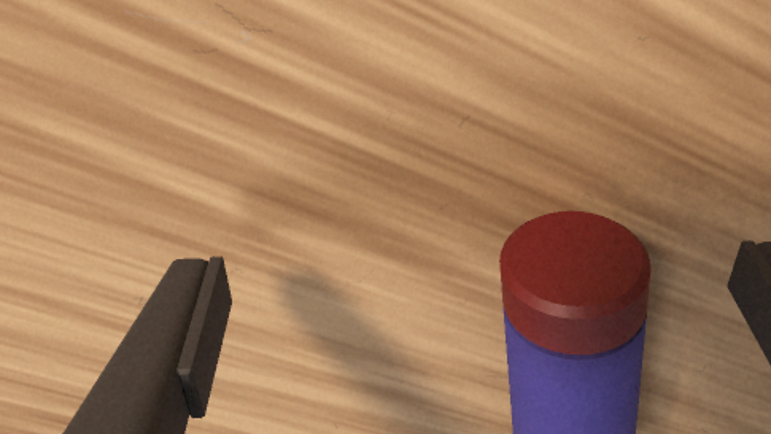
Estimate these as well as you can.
Counting only the direction the gripper points, point (452, 131) is ahead of the jaw tips by 1.1 cm.
Weighing the marker against point (719, 42), the one closer to the hand is the marker.
The side-to-side move that centers the gripper on point (452, 131) is 0.3 cm to the left.
